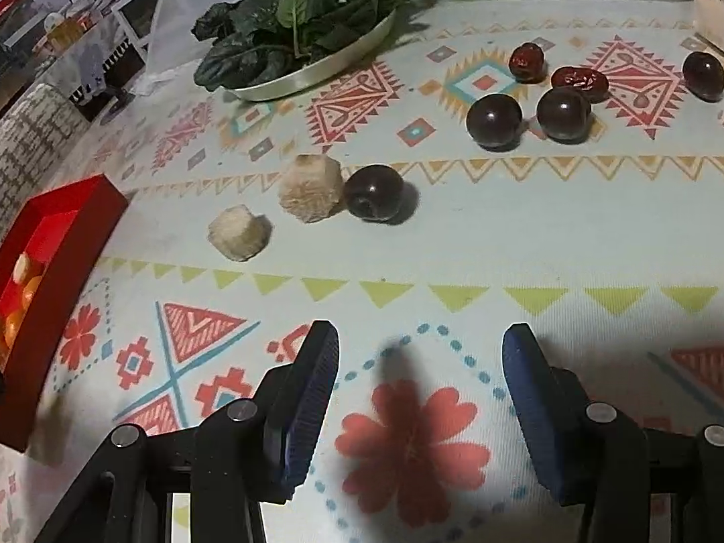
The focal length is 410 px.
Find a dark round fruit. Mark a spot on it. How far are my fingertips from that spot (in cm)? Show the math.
Where the fingertips would meet: at (421, 338), depth ≈ 12.9 cm
Dark round fruit: at (375, 192), depth ≈ 17.7 cm
Forward = object depth - fingertip depth = 17.7 - 12.9 = 4.8 cm
Right of the fingertips ≈ -2.0 cm
Down from the fingertips ≈ -5.1 cm
Distance = √(forward² + right² + down²) = √(4.8² + (-2.0)² + (-5.1)²) = 7.3 cm
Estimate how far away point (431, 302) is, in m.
0.159
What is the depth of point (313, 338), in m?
0.104
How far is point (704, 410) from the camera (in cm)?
10.2
